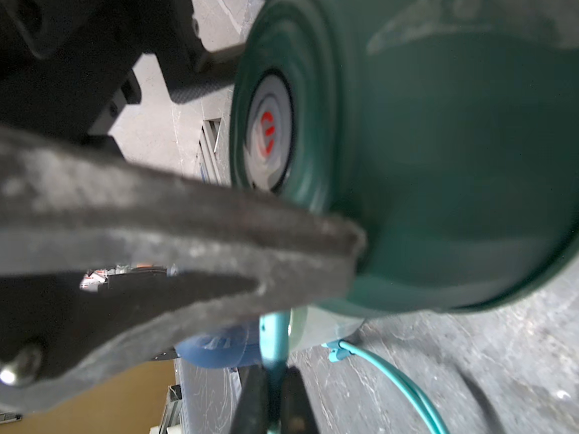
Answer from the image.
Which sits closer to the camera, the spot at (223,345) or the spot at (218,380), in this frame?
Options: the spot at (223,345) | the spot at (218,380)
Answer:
the spot at (223,345)
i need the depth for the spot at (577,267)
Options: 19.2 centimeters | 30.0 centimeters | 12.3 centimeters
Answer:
12.3 centimeters
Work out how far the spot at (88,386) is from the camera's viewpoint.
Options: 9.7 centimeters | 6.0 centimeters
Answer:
6.0 centimeters
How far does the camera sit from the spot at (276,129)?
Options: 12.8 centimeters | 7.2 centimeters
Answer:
7.2 centimeters
